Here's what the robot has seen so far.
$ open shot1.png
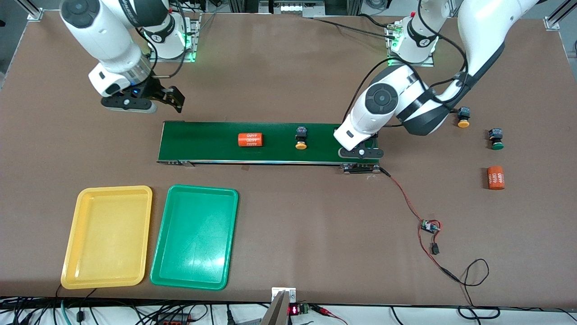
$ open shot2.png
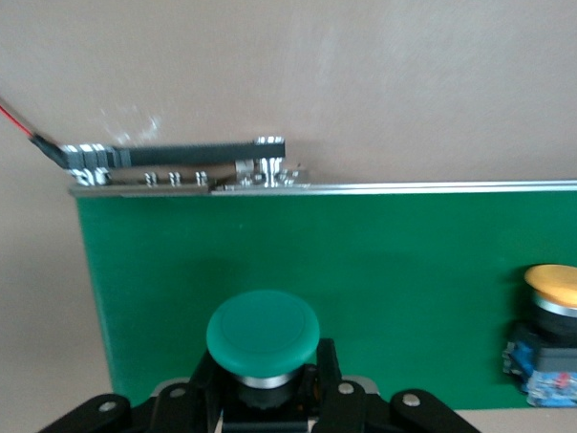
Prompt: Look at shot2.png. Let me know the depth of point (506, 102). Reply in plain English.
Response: From where the picture was taken, point (506, 102) is about 10.1 inches away.

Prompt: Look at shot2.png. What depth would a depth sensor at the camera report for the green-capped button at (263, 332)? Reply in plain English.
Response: The green-capped button at (263, 332) is at a depth of 5.1 inches.

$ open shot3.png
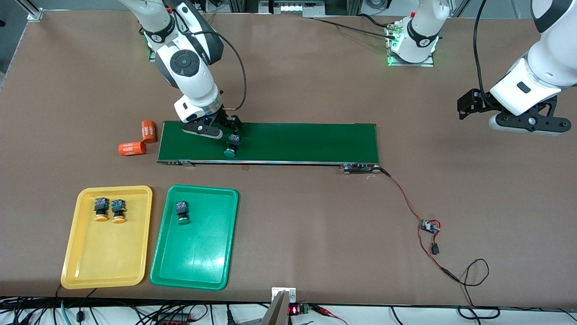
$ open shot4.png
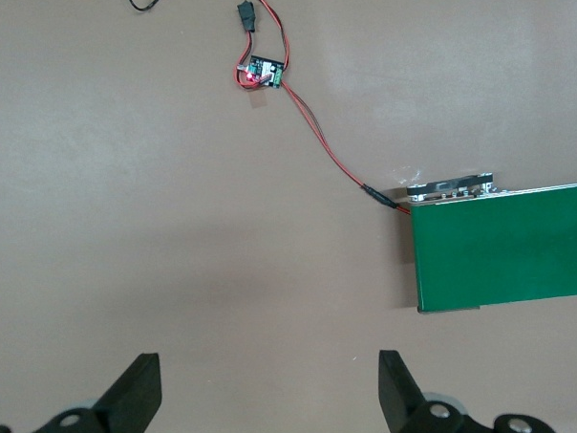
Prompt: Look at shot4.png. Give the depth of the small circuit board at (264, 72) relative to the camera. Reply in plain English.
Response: The distance from the camera to the small circuit board at (264, 72) is 20.6 inches.

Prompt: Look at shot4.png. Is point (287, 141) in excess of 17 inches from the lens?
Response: yes

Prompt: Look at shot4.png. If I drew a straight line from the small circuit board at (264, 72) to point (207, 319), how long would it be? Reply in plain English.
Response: The vector from the small circuit board at (264, 72) to point (207, 319) has a length of 15.4 inches.

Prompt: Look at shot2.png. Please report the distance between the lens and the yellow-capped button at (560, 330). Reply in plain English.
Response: The yellow-capped button at (560, 330) sits 8.1 inches from the camera.

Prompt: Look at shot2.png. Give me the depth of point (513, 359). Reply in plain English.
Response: The picture puts point (513, 359) at a depth of 8.9 inches.

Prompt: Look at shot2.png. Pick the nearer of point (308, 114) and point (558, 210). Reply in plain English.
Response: When point (308, 114) and point (558, 210) are compared by distance to the camera, the closer is point (558, 210).

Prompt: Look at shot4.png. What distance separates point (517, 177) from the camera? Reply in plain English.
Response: From the lens, point (517, 177) is about 20.9 inches away.

